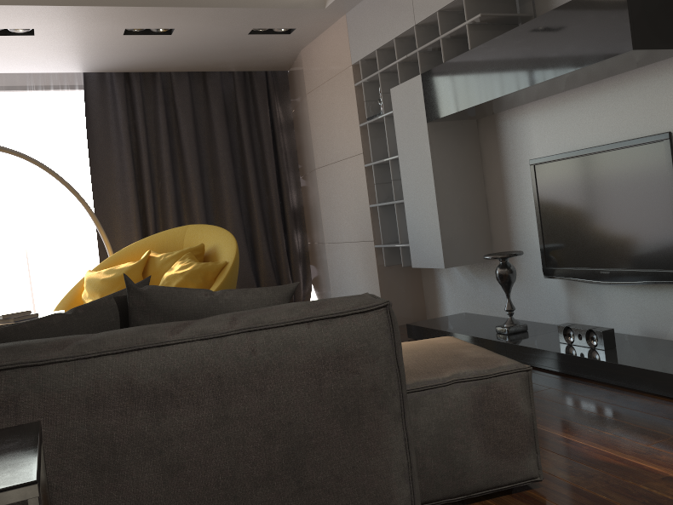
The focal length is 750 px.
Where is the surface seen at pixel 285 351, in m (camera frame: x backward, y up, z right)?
(-1.81, -0.23, -0.12)

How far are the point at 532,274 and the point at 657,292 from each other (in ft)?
3.50

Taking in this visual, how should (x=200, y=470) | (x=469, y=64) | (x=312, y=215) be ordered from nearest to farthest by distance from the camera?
(x=200, y=470), (x=469, y=64), (x=312, y=215)

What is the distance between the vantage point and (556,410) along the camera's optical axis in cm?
305

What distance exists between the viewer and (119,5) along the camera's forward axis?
5153mm

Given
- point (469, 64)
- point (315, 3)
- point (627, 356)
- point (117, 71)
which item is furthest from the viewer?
point (117, 71)

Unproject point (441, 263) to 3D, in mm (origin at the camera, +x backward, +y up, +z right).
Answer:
(-4896, -73, 692)

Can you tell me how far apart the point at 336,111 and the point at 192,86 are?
198 centimetres

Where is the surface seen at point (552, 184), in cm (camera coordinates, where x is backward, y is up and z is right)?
(-406, 38, 120)

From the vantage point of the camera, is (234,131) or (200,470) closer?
(200,470)

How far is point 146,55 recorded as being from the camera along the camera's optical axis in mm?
6579

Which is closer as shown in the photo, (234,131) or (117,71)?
(117,71)

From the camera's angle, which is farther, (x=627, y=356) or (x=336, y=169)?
(x=336, y=169)

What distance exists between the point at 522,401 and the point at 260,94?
6.04 m

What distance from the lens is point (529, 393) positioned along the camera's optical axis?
7.41ft

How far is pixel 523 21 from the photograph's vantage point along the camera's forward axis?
4.29m

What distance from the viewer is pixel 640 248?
3482mm

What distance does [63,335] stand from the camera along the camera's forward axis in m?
2.04

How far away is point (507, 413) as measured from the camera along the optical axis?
223 centimetres

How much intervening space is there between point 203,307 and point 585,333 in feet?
7.44

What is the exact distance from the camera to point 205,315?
208 centimetres

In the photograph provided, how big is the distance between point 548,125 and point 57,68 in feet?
14.7

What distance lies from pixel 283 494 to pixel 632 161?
2.48m
